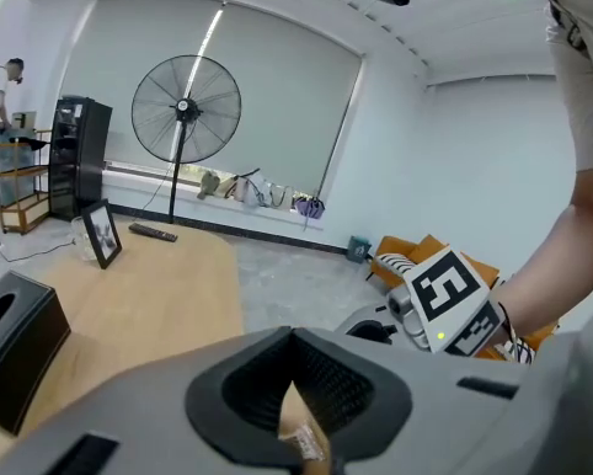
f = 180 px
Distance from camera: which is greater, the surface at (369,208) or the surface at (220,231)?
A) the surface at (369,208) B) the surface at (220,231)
A
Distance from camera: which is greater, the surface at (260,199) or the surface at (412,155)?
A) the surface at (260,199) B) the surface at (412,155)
B
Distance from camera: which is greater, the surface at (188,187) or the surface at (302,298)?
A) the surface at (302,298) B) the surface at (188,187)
B
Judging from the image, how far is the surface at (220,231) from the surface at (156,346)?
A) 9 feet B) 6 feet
B
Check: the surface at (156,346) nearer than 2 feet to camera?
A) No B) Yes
B
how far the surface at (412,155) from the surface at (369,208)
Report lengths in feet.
3 feet
